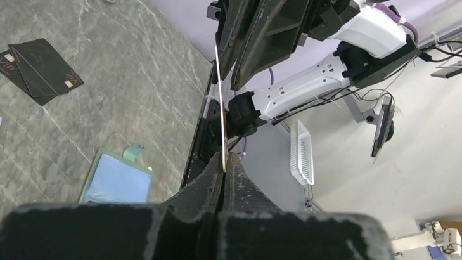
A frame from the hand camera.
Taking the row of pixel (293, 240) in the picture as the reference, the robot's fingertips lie above it.
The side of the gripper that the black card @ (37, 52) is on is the left.
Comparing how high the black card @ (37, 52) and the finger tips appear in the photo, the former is higher.
